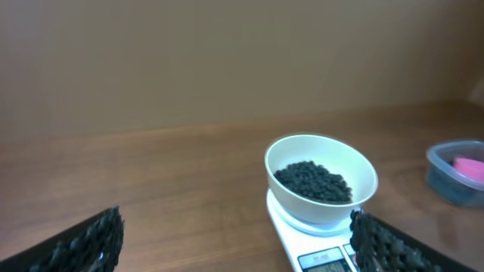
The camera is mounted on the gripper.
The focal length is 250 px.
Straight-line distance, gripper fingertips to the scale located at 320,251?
Roughly 11.9 inches
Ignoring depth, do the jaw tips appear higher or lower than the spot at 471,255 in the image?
Higher
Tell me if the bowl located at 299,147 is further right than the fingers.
Yes
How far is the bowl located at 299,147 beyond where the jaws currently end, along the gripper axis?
Roughly 12.9 inches
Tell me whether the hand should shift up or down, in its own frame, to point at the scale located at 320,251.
Down
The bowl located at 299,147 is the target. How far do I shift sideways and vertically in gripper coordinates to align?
4.1 inches right, 5.7 inches down
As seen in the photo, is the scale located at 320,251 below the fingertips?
Yes
